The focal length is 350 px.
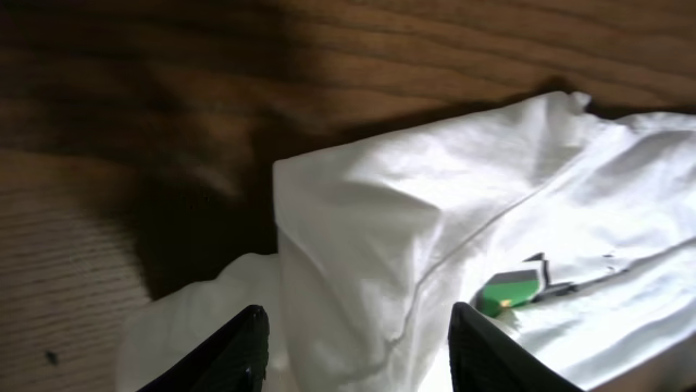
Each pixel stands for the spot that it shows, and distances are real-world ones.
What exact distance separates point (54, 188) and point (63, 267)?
29 mm

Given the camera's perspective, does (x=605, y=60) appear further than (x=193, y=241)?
Yes

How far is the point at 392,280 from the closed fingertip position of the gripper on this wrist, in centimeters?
2.5

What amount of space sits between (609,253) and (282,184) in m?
0.294

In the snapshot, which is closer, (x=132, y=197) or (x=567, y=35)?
(x=132, y=197)

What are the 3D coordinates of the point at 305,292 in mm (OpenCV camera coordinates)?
(-15, 31, 113)

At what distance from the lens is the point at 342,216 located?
0.426 feet

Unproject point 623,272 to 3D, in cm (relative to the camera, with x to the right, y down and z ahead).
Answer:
(23.9, 6.7, 30.6)

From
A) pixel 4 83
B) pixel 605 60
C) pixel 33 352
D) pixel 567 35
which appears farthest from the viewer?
pixel 605 60

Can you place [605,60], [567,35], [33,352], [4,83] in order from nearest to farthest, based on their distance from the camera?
[4,83]
[33,352]
[567,35]
[605,60]

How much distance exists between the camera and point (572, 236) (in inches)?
10.08

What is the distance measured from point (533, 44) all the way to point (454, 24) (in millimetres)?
58

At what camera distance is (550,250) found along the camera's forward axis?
0.816 ft

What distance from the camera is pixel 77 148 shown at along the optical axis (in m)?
0.118

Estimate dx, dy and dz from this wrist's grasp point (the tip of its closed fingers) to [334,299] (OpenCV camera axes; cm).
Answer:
(-0.4, -0.2, 1.4)

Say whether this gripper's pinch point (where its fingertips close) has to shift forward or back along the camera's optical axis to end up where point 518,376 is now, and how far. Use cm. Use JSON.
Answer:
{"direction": "back", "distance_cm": 3.7}

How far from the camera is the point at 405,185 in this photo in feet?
0.519

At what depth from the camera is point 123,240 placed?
0.130 meters

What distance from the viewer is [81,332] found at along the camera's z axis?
0.132 metres

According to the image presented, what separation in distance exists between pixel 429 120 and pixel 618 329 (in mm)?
297

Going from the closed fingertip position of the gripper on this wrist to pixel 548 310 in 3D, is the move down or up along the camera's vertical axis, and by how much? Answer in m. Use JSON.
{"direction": "down", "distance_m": 0.049}

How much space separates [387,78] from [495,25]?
70 millimetres

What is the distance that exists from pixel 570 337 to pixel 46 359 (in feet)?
1.034

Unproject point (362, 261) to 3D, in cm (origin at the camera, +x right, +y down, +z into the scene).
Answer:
(0.4, 2.1, 11.6)

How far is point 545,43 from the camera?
7.89 inches

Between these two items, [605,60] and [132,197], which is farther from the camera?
[605,60]

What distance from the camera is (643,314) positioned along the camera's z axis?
0.333 meters
